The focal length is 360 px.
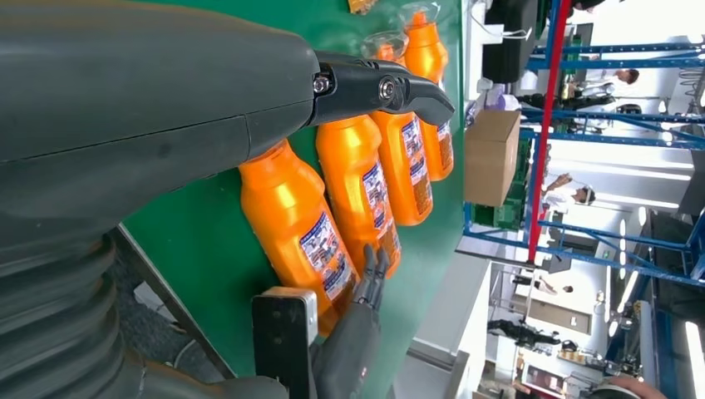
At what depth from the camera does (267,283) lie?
1.267 feet

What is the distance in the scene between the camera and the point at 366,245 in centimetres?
44.1

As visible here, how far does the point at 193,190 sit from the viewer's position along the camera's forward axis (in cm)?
29.3
